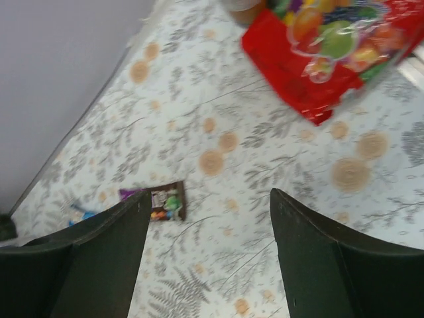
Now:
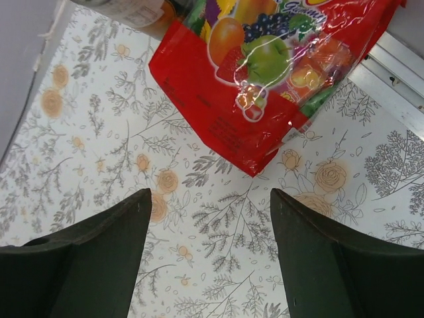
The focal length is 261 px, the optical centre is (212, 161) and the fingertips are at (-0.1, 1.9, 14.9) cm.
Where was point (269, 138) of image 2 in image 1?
[333, 94]
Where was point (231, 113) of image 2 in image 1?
[302, 76]
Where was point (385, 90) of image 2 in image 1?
out of view
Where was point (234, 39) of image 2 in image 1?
[313, 22]
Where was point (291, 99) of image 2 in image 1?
[352, 68]
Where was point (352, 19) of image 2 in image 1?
[410, 12]
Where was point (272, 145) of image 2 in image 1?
[334, 101]
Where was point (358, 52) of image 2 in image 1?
[410, 38]
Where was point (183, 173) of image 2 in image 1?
[243, 136]
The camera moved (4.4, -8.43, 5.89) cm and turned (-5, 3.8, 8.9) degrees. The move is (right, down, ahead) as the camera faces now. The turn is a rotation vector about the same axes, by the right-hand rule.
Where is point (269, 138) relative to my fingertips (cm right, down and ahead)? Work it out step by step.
Same point in image 1: (333, 94)
Lens distortion: small
Corrected for the turn = (333, 94) rotated by (5, -3.8, -8.9) degrees = (302, 55)
Shift in y = 55 − 138 = -83 px
Pixels from centre = 55 − 161 = -106 px
Depth = (focal length × move down − pixels from centre × move ahead) ÷ shift = (261 × (-8.43) − (-106) × 5.89) ÷ (-83) = (-2200.23 − (-624.34)) ÷ (-83) = -1575.89 ÷ (-83) = 19.0 cm
Right of the camera = (x − centre x) × depth ÷ focal length = (269 − 212) × 19.0 ÷ 261 = 4.1 cm
Down from the camera = (y − centre y) × depth ÷ focal length = (138 − 161) × 19.0 ÷ 261 = -1.7 cm
From the fingertips = (right, down, depth) − fingertips = (4.1, -1.7, 19.0) − (-0.1, 1.9, 14.9) = (4.2, -3.6, 4.1) cm
Between the fingers? no
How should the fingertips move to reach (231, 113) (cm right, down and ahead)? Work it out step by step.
Same point in image 1: (302, 76)
Lens distortion: small
Corrected for the turn = (302, 76) rotated by (5, -3.8, -8.9) degrees = (270, 40)
Shift in y = 40 − 113 = -73 px
Pixels from centre = 40 − 161 = -121 px
Depth = (focal length × move down − pixels from centre × move ahead) ÷ shift = (261 × (-8.43) − (-121) × 5.89) ÷ (-73) = (-2200.23 − (-712.69)) ÷ (-73) = -1487.54 ÷ (-73) = 20.4 cm
Right of the camera = (x − centre x) × depth ÷ focal length = (231 − 212) × 20.4 ÷ 261 = 1.5 cm
Down from the camera = (y − centre y) × depth ÷ focal length = (113 − 161) × 20.4 ÷ 261 = -3.8 cm
From the fingertips = (right, down, depth) − fingertips = (1.5, -3.8, 20.4) − (-0.1, 1.9, 14.9) = (1.6, -5.7, 5.5) cm
Between the fingers? no
